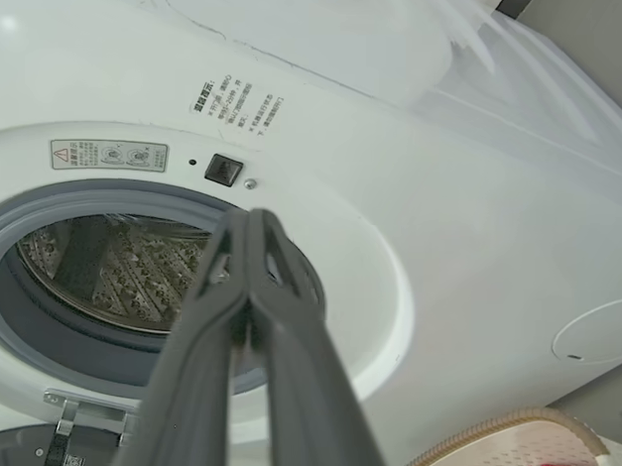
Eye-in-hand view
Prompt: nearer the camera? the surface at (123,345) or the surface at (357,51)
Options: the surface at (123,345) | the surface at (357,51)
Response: the surface at (357,51)

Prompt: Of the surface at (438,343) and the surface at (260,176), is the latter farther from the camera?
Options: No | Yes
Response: No

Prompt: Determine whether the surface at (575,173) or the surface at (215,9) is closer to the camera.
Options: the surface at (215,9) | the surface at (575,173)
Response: the surface at (215,9)

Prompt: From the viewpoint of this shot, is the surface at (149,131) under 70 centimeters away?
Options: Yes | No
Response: Yes

